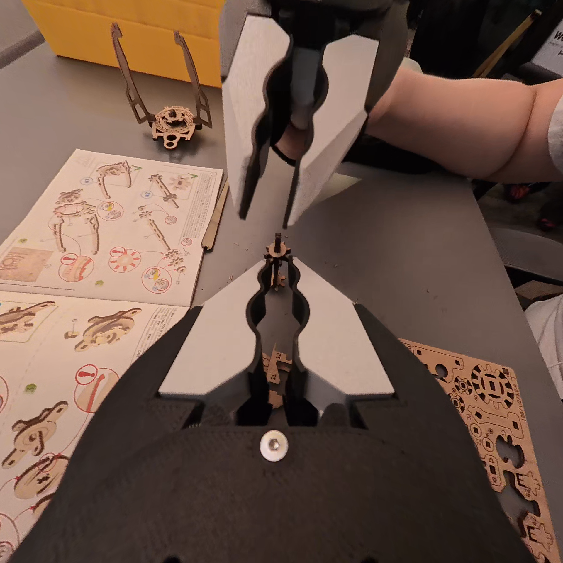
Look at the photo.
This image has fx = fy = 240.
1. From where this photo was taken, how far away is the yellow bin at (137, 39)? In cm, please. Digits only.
28.2
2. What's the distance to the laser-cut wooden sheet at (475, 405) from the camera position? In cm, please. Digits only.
16.3
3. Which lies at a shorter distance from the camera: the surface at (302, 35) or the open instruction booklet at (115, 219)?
surface at (302, 35)
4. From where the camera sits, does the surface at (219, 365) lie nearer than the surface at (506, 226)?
yes
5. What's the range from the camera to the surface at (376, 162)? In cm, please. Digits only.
28.2
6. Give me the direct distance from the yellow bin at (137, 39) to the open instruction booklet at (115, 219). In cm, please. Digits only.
25.2
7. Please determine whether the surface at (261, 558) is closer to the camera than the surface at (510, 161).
yes
